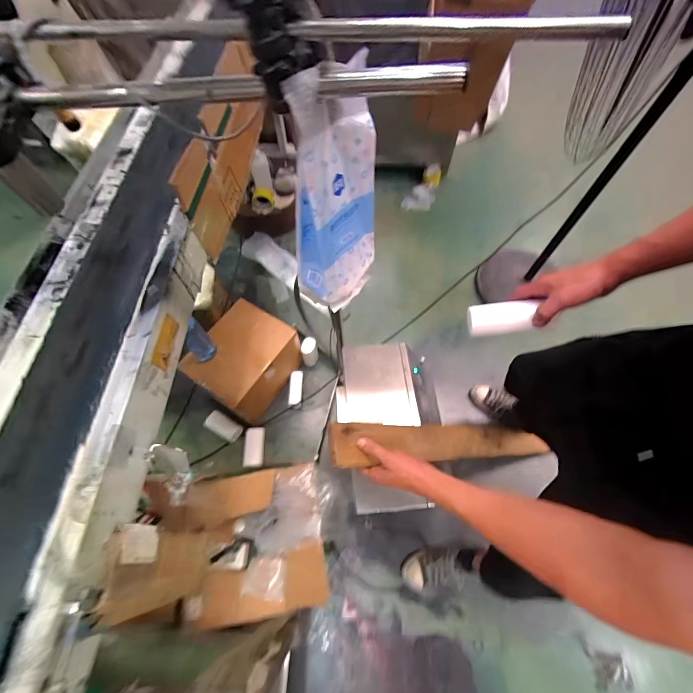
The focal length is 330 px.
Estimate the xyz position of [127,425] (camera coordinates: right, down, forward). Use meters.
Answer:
(-0.334, 0.121, 0.511)

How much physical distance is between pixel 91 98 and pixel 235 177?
1.626 feet

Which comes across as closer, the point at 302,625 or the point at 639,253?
the point at 639,253

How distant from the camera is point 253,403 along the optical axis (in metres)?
1.164

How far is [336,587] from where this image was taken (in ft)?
3.493

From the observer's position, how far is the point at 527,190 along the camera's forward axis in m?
2.102

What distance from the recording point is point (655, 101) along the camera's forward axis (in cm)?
90.6

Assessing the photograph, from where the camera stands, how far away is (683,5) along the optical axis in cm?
72.2

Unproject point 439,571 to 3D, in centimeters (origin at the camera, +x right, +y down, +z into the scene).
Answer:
(29.0, 69.9, 103.9)

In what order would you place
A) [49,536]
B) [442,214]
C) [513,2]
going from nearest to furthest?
[49,536]
[513,2]
[442,214]

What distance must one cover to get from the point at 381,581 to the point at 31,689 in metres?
0.929

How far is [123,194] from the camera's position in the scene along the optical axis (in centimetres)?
70.6

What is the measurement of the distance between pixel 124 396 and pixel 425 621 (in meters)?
1.093

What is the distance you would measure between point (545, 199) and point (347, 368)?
2.026m

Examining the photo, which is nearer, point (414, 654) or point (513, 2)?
point (414, 654)

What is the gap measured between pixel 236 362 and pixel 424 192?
1587 millimetres

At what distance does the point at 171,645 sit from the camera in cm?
96.2

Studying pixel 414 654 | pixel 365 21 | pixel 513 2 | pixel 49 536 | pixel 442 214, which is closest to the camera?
pixel 365 21

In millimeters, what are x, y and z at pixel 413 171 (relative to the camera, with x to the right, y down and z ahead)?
(391, -1029, 1965)

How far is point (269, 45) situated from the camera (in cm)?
32.5

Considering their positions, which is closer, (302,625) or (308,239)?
(308,239)

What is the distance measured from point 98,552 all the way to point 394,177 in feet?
6.645

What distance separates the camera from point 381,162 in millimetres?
1880
